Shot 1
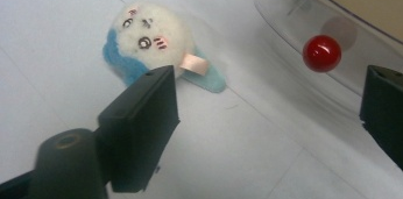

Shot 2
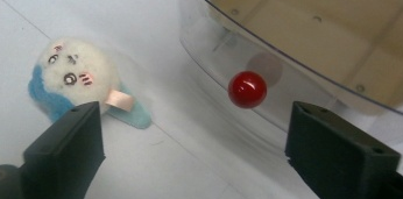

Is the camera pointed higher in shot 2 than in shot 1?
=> Yes.
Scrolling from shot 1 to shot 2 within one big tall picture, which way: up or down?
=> Up.
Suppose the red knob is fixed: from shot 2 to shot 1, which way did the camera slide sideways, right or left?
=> Left.
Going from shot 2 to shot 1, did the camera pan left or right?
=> Left.
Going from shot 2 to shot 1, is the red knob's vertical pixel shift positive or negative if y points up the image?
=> Positive.
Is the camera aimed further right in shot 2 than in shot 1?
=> Yes.
